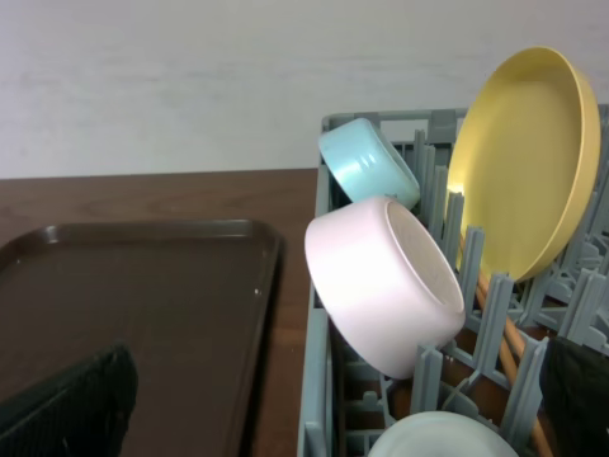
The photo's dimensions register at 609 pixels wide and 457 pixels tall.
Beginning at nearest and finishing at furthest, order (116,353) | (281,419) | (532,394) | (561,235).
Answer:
(116,353) → (532,394) → (561,235) → (281,419)

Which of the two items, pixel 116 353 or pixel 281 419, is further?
pixel 281 419

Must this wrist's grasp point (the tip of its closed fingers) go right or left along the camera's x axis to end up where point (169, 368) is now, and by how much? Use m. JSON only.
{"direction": "left", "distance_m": 0.106}

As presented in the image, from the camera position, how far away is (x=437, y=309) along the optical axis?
0.717ft

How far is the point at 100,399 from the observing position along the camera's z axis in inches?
3.36

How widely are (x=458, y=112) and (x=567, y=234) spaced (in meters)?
0.291

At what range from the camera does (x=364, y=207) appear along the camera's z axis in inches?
9.99

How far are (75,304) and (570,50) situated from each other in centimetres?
64.8

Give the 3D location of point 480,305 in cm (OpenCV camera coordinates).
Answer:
(13.8, 6.0, 31.4)

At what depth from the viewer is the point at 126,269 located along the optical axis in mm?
425

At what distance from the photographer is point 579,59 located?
52.1 cm

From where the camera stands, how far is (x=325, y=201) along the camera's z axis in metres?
0.321

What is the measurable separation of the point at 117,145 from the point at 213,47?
0.210 meters

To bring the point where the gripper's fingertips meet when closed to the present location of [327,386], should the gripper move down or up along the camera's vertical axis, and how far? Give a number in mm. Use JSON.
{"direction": "down", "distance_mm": 35}

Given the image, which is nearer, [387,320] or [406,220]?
[387,320]

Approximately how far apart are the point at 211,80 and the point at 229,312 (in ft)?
1.152

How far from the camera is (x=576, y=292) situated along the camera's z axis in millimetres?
238

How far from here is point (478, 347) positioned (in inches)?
10.54

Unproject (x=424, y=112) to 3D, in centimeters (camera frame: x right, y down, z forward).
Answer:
(14.8, -14.3, 49.8)

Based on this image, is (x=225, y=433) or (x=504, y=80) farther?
(x=504, y=80)

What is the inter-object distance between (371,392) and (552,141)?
0.719ft

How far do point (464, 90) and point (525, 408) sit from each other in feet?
1.513

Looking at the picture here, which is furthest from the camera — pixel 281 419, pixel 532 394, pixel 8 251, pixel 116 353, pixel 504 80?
pixel 8 251

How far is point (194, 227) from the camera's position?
47.3 cm

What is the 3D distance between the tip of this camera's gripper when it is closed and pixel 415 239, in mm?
178

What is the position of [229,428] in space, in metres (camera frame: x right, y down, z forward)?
(-0.047, 0.127, 0.264)

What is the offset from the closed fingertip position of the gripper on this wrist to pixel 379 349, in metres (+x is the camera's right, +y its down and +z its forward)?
(0.035, 0.031, 0.125)
